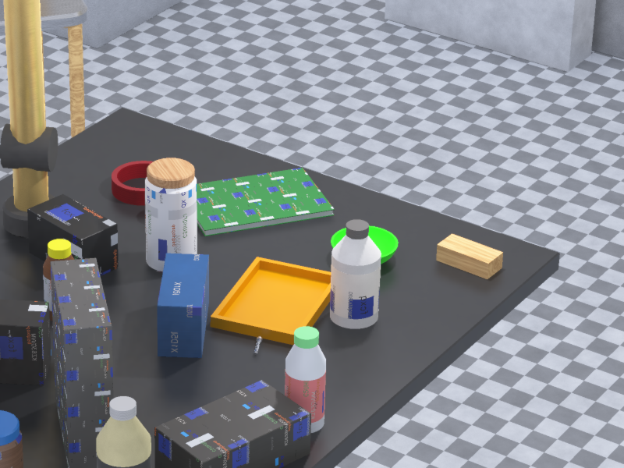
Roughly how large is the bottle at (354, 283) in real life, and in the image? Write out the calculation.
True span ≈ 14.8 cm
Endpoints: (353, 328), (357, 219)
Span in the image = sqrt((357 - 353)^2 + (328 - 219)^2) = 109 px
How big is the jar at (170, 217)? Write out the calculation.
True span ≈ 12.9 cm
Endpoints: (170, 157), (170, 253)
Span in the image = 253 - 157 = 96 px
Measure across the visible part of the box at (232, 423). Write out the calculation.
True span ≈ 17.8 cm
Endpoints: (163, 423), (310, 423)
Span in the image = 310 - 163 = 147 px
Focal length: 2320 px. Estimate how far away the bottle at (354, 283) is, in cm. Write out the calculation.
Depth = focal length * true span / span in the image = 2320 * 14.8 / 109 = 315.0 cm
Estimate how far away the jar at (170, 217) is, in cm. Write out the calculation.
Depth = focal length * true span / span in the image = 2320 * 12.9 / 96 = 311.8 cm
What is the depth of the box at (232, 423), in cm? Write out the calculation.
Depth = focal length * true span / span in the image = 2320 * 17.8 / 147 = 280.9 cm
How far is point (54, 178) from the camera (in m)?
3.400
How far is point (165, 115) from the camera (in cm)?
511.4
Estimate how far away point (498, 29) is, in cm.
540.3
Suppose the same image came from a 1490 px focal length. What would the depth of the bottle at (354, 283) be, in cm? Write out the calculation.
Depth = focal length * true span / span in the image = 1490 * 14.8 / 109 = 202.3 cm
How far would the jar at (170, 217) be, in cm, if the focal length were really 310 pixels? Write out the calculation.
Depth = focal length * true span / span in the image = 310 * 12.9 / 96 = 41.7 cm
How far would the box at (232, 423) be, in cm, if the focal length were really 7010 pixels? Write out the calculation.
Depth = focal length * true span / span in the image = 7010 * 17.8 / 147 = 848.8 cm
